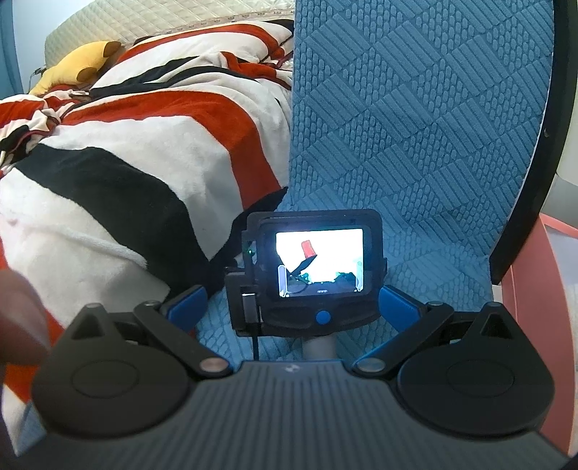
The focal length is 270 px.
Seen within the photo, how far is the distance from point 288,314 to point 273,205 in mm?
286

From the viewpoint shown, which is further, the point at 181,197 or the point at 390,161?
the point at 390,161

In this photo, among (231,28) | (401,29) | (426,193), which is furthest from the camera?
(231,28)

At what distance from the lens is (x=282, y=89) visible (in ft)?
1.58

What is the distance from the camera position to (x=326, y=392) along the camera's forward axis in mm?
49

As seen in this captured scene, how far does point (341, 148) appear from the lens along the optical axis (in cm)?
36.5

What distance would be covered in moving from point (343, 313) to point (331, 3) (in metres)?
0.35

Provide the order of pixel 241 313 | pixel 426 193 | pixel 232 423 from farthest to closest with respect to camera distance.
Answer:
pixel 426 193 → pixel 241 313 → pixel 232 423

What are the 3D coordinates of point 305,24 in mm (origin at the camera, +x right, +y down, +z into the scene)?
(14, -269, 272)

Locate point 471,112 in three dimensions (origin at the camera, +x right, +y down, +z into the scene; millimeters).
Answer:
(220, -147, 256)

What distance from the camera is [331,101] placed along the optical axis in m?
0.33

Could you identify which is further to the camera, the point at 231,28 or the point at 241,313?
the point at 231,28

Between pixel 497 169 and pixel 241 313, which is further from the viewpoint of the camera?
pixel 497 169

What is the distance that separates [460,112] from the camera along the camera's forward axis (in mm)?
263

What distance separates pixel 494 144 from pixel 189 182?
381 mm

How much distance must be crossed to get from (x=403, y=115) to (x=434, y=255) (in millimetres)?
205

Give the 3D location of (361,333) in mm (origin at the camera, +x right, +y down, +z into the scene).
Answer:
(74, 114, 273)

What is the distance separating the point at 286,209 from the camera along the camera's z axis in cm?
42.4

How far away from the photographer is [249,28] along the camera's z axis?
1.791 feet

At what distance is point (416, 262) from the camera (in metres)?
0.35

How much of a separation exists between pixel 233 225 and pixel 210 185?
3.04 inches

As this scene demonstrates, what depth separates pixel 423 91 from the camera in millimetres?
272

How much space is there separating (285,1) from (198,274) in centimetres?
85.0
